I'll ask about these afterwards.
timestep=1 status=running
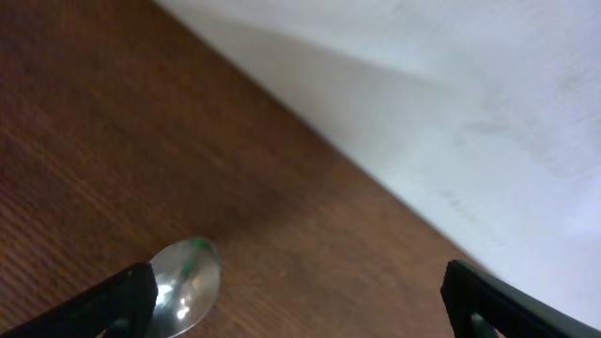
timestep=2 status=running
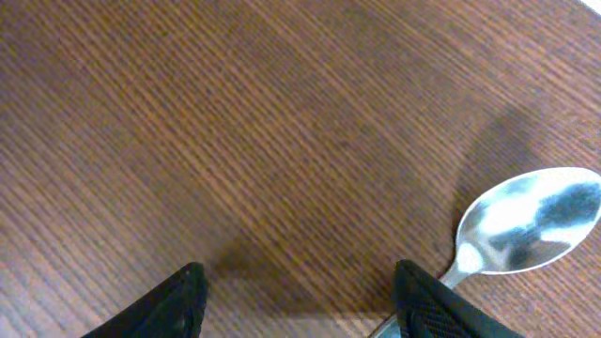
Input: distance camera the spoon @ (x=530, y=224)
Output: 9.7 centimetres
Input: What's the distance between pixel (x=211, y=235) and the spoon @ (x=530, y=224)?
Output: 10.4 centimetres
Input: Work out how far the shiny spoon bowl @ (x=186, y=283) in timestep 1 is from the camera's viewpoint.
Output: 10.8 centimetres
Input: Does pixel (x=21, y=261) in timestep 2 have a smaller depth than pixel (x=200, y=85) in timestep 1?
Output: yes
